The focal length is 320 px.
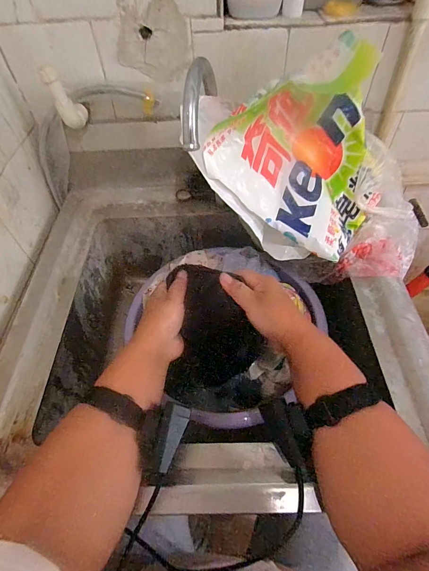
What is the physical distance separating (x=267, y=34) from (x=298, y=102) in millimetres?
121

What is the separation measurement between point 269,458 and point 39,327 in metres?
0.362

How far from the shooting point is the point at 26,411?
401mm

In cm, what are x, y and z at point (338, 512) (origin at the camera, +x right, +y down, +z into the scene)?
(11.7, 21.6, 30.2)

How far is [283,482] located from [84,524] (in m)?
0.202

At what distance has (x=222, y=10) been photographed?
0.472 meters

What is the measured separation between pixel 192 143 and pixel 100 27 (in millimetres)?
301

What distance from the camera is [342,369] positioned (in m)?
0.327

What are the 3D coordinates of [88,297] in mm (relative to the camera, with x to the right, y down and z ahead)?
(-227, 21, 570)

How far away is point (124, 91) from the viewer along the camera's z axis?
1.814ft

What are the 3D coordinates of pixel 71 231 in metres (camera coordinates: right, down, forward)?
(-0.266, -0.100, 0.589)

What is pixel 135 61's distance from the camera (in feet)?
1.700

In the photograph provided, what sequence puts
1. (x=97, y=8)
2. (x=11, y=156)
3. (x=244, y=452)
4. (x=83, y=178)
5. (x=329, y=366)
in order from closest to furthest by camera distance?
(x=329, y=366) < (x=244, y=452) < (x=97, y=8) < (x=11, y=156) < (x=83, y=178)

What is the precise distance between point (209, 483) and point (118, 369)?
0.529 ft

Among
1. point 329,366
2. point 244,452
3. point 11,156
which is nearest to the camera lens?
point 329,366

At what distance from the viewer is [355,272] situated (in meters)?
0.507

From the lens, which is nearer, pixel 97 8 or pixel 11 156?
pixel 97 8

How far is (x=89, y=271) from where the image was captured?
0.579m

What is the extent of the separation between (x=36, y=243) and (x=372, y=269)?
0.587m

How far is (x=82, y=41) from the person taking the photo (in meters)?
0.507

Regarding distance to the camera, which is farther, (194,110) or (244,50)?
(244,50)

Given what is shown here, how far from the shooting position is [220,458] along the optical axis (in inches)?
14.37
